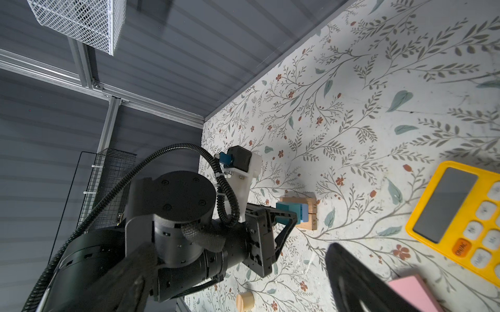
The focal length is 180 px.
Query: Tell me where the yellow calculator is, measured from the fingertips: x, y, z in cm, camera axes x right, y forward, z up.
Result: 20.8, 8.5, -1.1
